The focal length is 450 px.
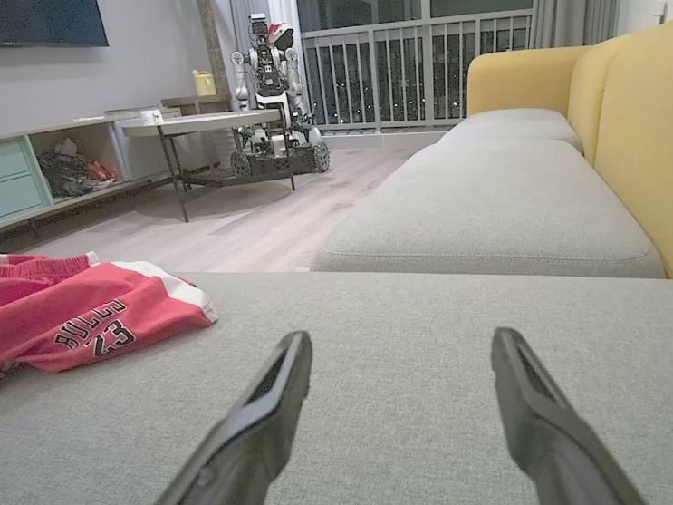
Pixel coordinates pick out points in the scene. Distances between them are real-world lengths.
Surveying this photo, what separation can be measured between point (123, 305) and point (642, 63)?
1.128 m

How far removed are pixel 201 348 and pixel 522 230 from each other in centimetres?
51.1

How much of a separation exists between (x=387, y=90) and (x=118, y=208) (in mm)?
2529

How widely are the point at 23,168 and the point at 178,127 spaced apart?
0.722 meters

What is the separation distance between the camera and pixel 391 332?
382 mm

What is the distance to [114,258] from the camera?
79.62 inches

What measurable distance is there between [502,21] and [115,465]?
4.174m

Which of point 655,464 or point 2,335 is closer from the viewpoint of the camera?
point 655,464

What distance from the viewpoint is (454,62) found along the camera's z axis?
392.1 centimetres

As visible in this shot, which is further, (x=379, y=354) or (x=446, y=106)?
(x=446, y=106)

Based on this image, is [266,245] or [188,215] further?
[188,215]

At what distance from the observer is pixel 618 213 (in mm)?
750

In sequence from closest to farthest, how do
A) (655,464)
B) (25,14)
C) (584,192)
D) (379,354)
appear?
(655,464)
(379,354)
(584,192)
(25,14)

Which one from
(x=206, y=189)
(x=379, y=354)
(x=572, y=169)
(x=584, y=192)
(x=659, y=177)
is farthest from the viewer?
(x=206, y=189)

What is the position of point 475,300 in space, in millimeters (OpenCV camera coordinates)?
(136, 47, 426)

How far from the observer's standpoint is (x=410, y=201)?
87.4 cm

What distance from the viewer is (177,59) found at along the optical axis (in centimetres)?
363.2

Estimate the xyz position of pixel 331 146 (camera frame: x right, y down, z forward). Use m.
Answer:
(-0.038, -0.996, 4.427)

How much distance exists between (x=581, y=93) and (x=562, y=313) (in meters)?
1.947

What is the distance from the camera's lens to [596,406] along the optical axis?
0.858 feet

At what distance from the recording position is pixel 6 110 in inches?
99.86

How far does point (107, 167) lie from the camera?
2771 millimetres

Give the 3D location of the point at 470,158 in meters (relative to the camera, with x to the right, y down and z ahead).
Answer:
(0.367, -0.258, 1.224)
